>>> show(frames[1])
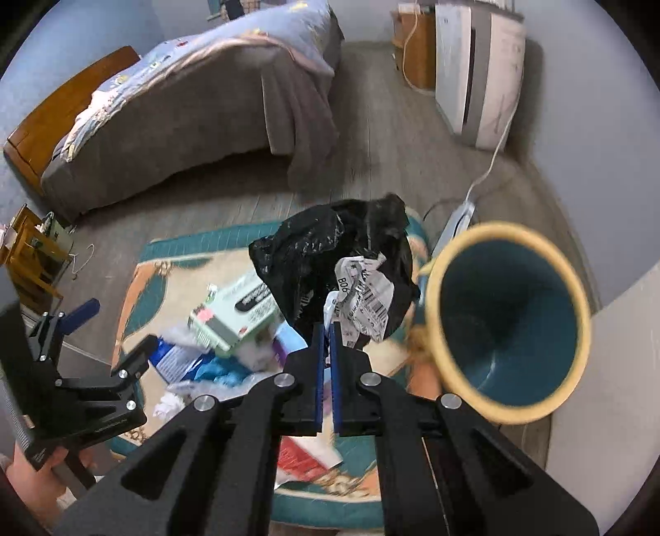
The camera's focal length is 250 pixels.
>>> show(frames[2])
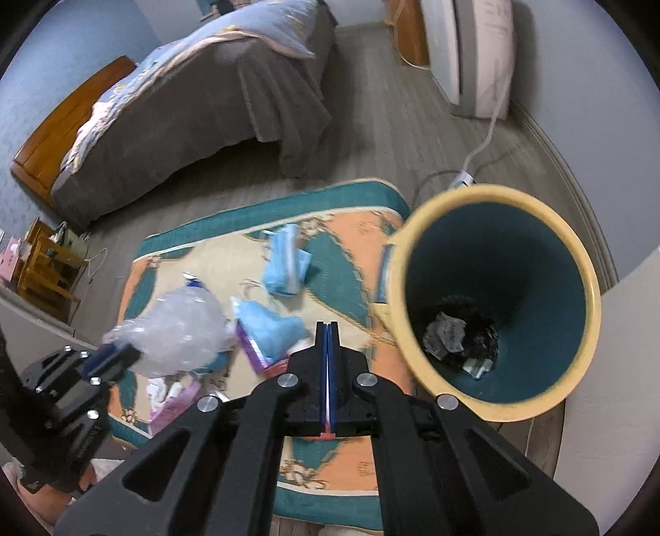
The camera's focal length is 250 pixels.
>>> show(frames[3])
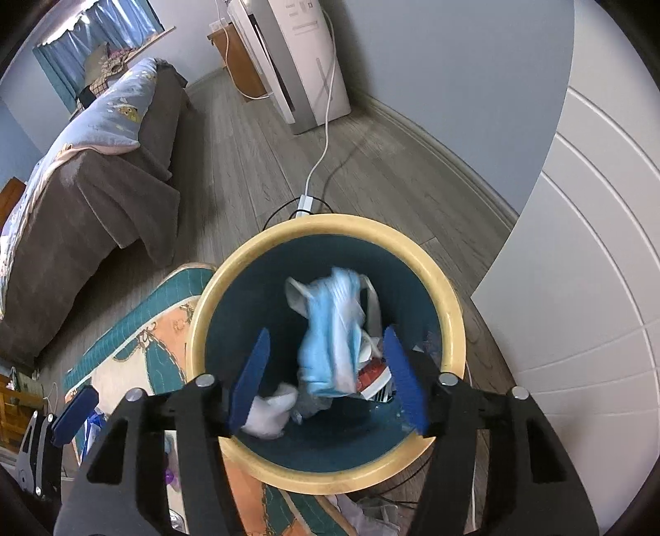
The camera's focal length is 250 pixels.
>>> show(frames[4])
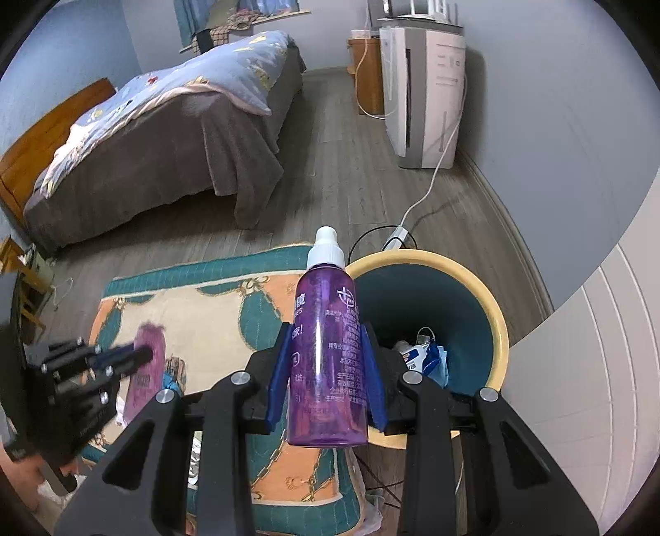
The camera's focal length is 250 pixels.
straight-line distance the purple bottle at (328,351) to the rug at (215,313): 13 inches
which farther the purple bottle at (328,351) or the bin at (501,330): the bin
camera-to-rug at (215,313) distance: 14 inches
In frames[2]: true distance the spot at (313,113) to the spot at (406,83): 24 inches
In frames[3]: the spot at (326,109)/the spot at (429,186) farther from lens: the spot at (326,109)
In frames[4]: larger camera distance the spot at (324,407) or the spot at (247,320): the spot at (247,320)
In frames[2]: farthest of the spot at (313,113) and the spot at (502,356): the spot at (313,113)
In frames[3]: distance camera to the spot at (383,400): 14 inches
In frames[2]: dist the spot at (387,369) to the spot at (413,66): 59 inches
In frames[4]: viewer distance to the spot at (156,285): 16 inches
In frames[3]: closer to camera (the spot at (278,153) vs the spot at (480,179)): the spot at (480,179)
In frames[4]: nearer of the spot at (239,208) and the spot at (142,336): the spot at (142,336)
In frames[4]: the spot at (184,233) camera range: 34 inches
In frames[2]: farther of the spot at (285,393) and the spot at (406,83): the spot at (406,83)
